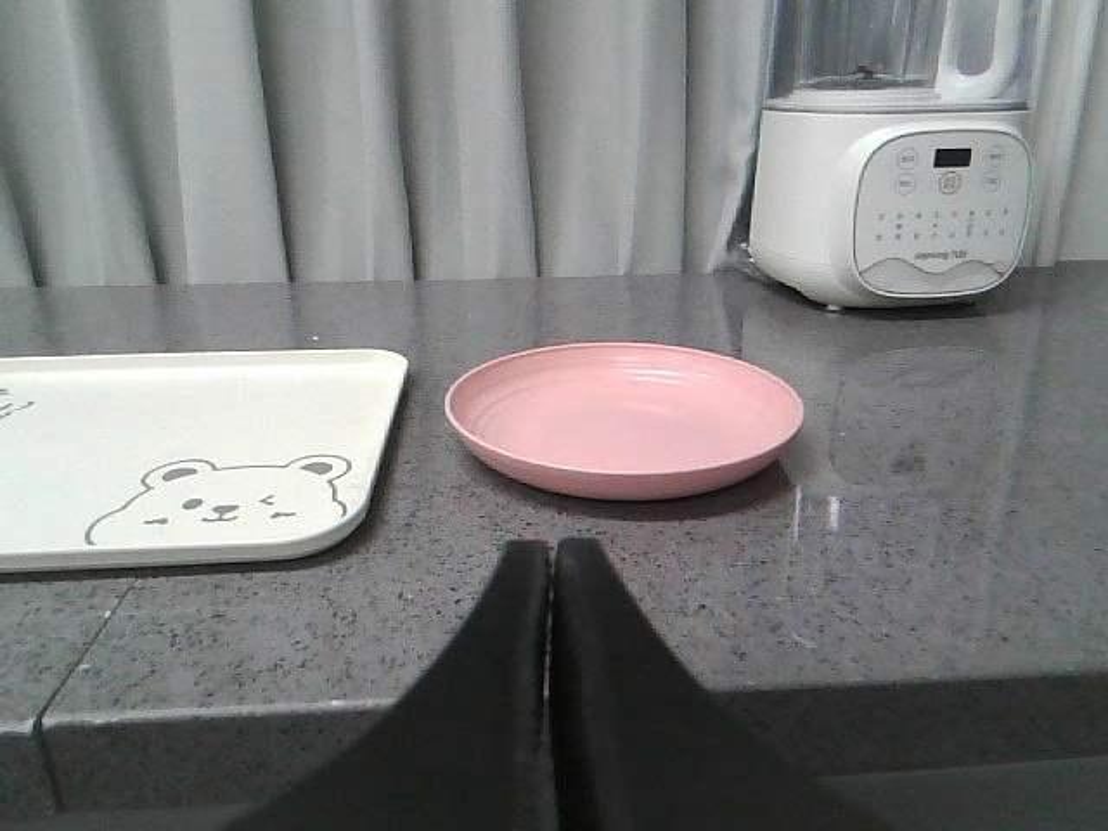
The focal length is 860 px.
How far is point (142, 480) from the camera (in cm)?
44.0
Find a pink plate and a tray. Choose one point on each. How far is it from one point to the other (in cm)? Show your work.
Pink plate: pixel (579, 419), depth ~ 50.2 cm
Tray: pixel (182, 457), depth ~ 46.7 cm
Offset across the image ~ 21.6 cm
Depth offset = 50.2 - 46.7 = 3.5 cm
Distance = sqrt(offset across the image**2 + depth offset**2) = sqrt(21.6**2 + 3.5**2) = 21.9 cm
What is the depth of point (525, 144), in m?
0.854
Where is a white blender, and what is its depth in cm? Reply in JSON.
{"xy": [894, 173], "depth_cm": 67.2}
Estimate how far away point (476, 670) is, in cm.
8.2
